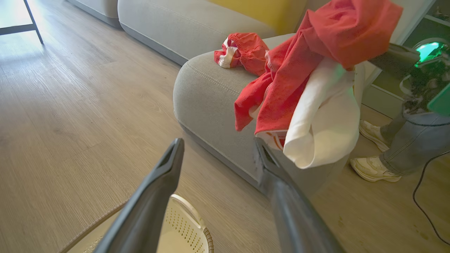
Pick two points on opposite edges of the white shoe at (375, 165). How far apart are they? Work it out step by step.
Actual span ~ 11.4 cm
Endpoints: (375, 156), (375, 181)
Apparent span = 181 - 156 = 25 px
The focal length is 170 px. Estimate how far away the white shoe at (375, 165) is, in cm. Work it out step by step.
Distance = focal length * actual span / apparent span = 170 * 11.4 / 25 = 77.5 cm
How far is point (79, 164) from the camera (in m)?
0.581
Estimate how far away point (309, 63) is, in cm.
18.0
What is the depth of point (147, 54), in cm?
127.6
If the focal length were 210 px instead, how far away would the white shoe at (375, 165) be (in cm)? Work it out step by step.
Distance = focal length * actual span / apparent span = 210 * 11.4 / 25 = 95.8 cm
